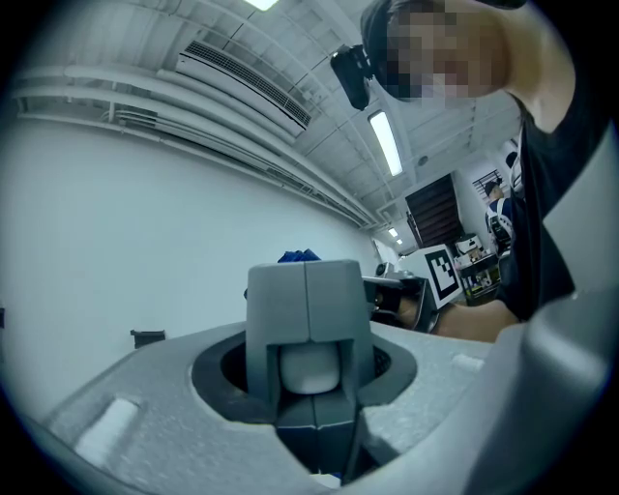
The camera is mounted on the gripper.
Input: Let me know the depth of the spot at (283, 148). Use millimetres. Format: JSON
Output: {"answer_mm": 1267}
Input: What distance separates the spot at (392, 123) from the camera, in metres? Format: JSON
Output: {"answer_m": 1.35}
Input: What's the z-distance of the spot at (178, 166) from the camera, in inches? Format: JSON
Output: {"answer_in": 36}
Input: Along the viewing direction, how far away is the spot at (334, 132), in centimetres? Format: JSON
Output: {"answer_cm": 153}
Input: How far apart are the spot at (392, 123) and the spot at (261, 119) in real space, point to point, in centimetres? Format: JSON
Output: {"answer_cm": 156}
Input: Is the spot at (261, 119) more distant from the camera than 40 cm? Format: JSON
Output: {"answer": true}
